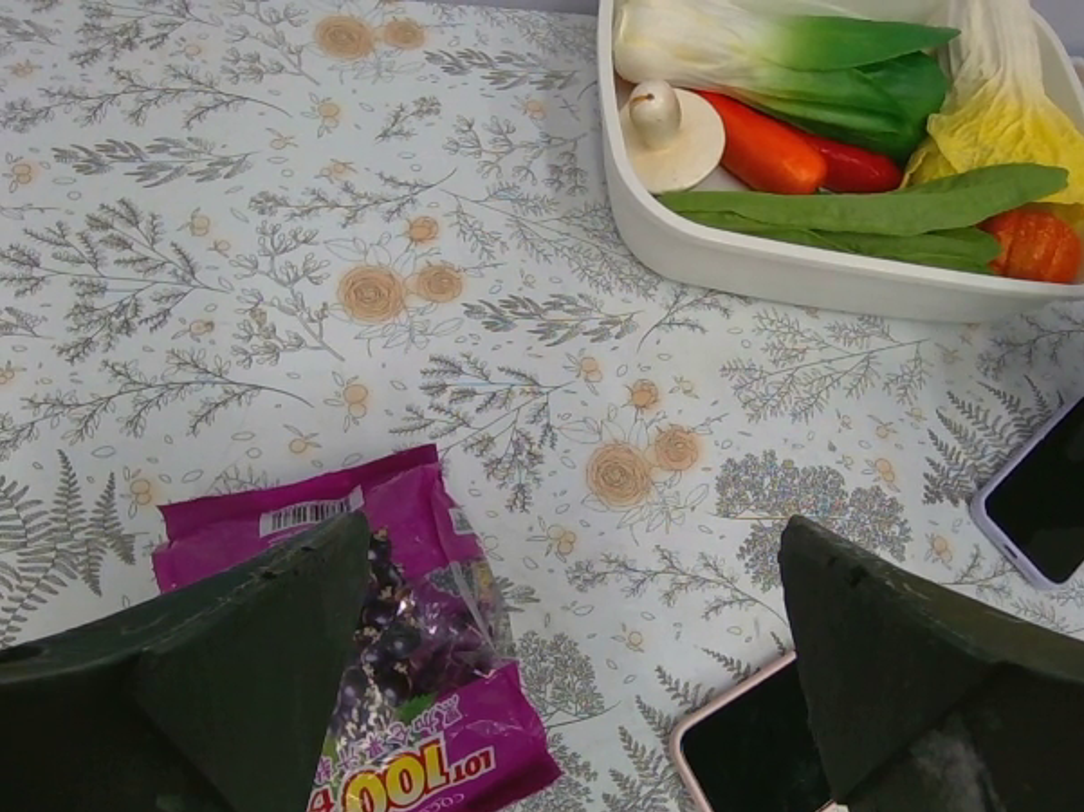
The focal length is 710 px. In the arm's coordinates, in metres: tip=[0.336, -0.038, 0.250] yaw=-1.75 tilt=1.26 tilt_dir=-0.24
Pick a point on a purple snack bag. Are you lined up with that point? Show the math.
Purple snack bag: pixel (421, 724)
Spot straight below the gripper: (491, 628)
Gap right in the picture ≈ -0.025 m
Gap up in the picture ≈ -0.039 m
Picture right, in the arm's axes = (cos(yaw), sin(yaw)) = (cos(-1.75), sin(-1.75)) = (-0.178, -0.984)
Picture up, in the arm's axes = (-sin(yaw), cos(yaw)) = (0.984, -0.178)
Move = gap right * picture right + gap up * picture up = -0.025 * (-0.178, -0.984) + (-0.039) * (0.984, -0.178) = (-0.034, 0.032) m
Goal = tip + move = (0.336, -0.038) + (-0.034, 0.032) = (0.302, -0.006) m
Distance to move = sqrt((-0.034)^2 + 0.032^2) = 0.047 m
Lined up (within 0.02 m)? 0.047 >= 0.02, so no
